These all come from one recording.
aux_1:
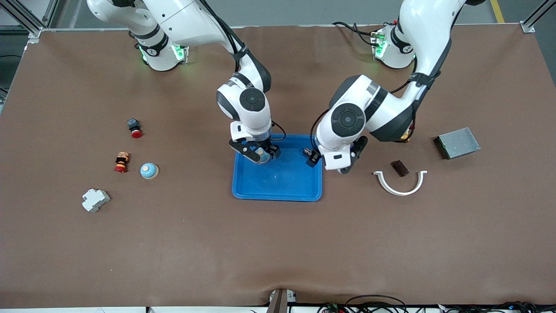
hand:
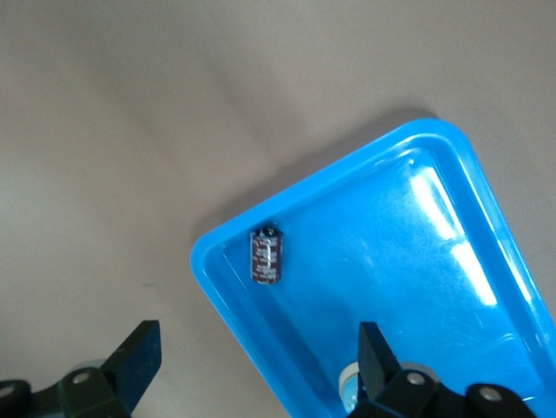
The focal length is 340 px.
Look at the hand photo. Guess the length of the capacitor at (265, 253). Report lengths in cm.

5.4

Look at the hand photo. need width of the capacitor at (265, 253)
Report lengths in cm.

2.8

